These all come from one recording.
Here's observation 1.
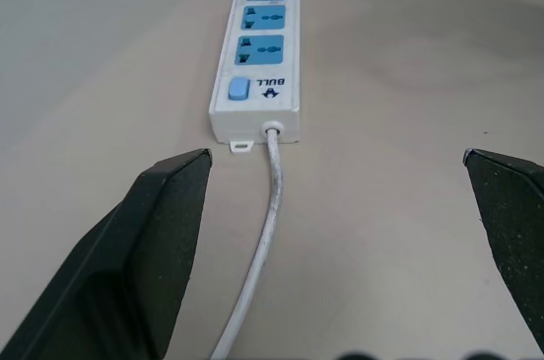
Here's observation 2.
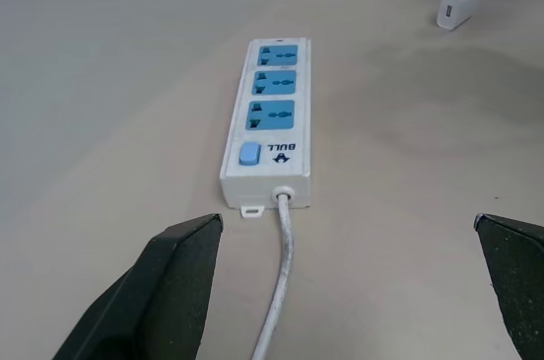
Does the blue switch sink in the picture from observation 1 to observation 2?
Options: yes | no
yes
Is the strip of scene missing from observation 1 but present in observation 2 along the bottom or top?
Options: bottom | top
top
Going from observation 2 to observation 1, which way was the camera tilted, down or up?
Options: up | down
down
